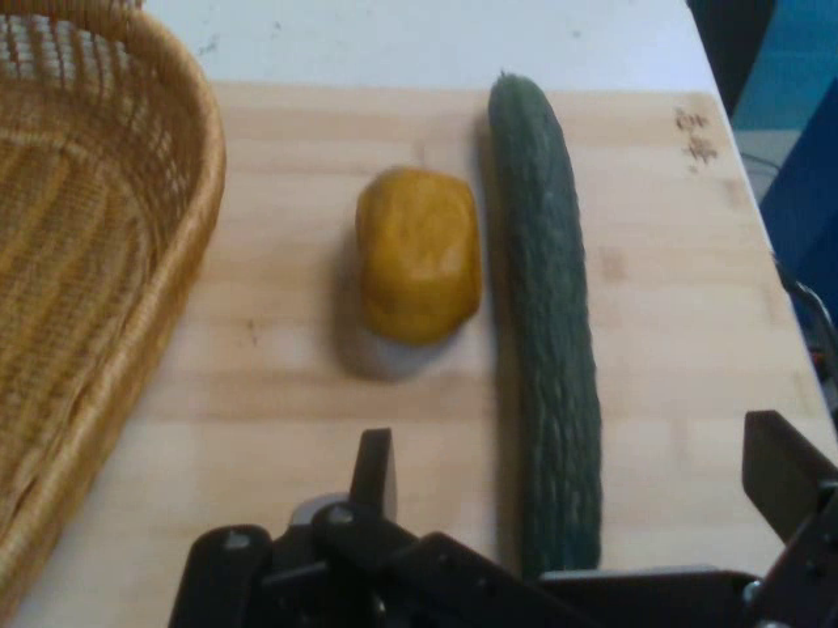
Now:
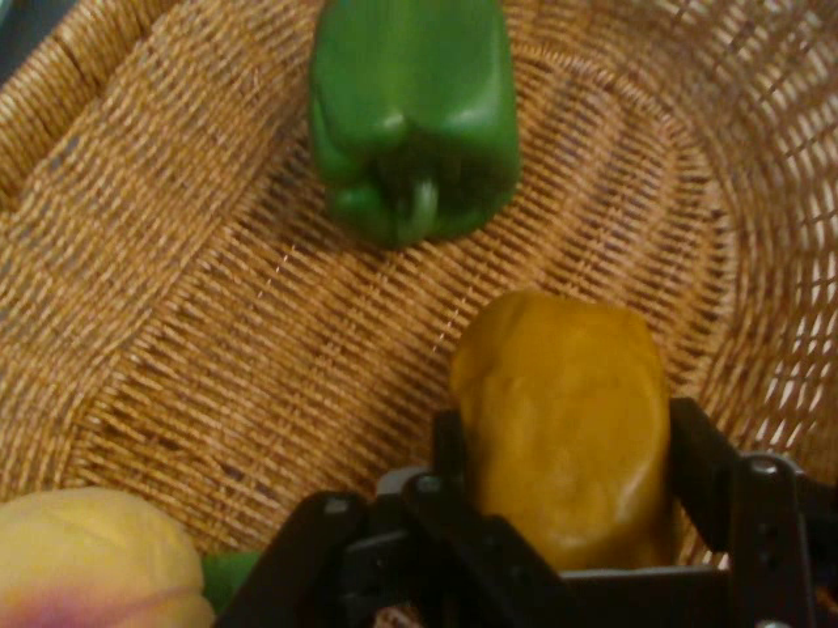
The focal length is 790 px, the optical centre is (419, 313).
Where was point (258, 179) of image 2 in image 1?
out of view
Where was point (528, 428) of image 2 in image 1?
out of view
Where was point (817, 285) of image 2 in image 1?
[190, 252]
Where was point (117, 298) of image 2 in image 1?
out of view
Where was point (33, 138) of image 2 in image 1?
out of view
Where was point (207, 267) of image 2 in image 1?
out of view
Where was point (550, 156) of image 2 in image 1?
[6, 198]
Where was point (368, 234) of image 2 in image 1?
out of view
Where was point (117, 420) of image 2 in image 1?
out of view
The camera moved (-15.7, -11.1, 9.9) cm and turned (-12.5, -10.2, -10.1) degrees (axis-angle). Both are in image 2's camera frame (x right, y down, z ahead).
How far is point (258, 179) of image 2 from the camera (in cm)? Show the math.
Same point in image 1: out of view, so can't triangulate
Estimated depth ≈ 28.1 cm
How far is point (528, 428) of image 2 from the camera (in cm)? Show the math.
Same point in image 1: out of view, so can't triangulate
Estimated depth ≈ 15.9 cm
